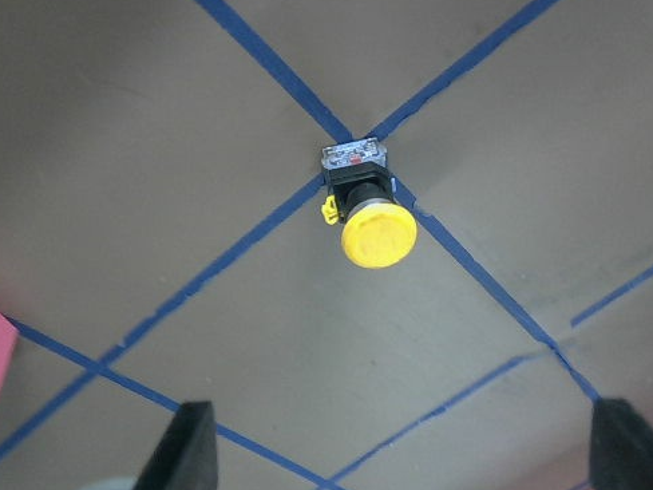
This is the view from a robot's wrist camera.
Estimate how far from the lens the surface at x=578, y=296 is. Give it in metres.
That's 0.46m.
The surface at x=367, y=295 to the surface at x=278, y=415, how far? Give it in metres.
Roughly 0.14m in a straight line.
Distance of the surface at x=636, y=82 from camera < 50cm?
Yes
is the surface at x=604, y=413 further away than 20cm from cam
No
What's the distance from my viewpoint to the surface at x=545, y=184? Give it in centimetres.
Approximately 39cm.
